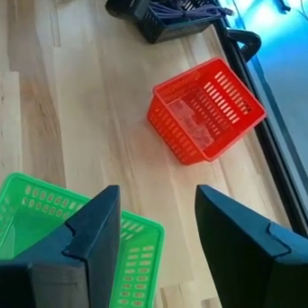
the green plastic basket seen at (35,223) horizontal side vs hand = left
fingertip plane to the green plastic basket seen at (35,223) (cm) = 14.6
